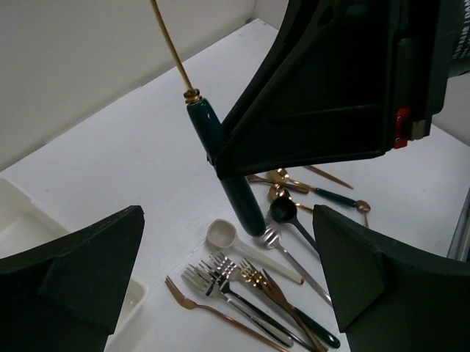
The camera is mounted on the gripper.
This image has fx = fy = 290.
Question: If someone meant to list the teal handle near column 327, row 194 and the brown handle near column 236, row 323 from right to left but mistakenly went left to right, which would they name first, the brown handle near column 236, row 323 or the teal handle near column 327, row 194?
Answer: The brown handle.

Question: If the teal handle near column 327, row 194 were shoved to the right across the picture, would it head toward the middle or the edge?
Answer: The edge.

